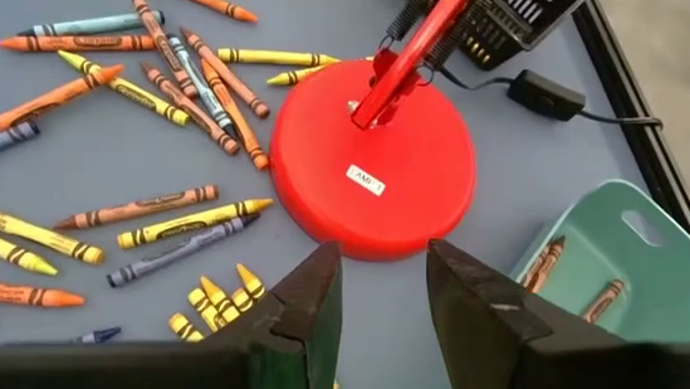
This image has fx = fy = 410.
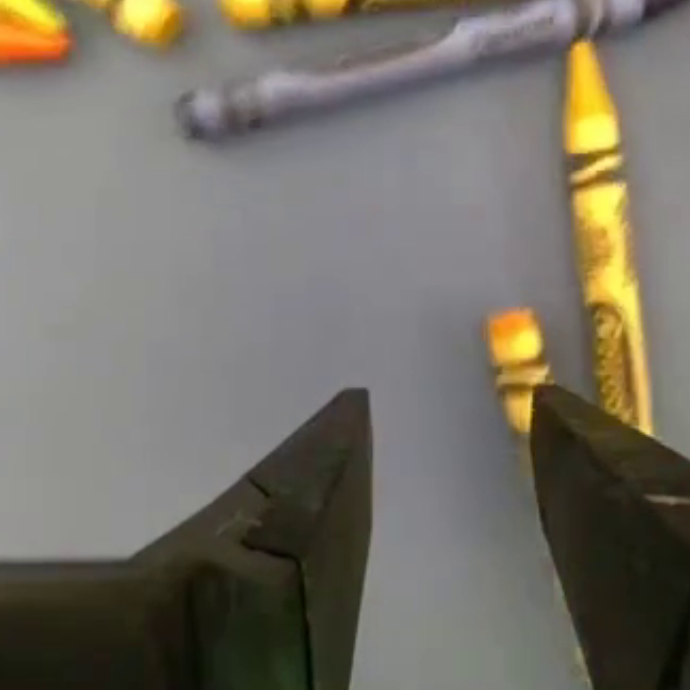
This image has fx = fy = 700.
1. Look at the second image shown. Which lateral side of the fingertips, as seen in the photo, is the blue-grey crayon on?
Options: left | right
right
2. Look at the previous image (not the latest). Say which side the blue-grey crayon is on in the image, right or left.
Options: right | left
left
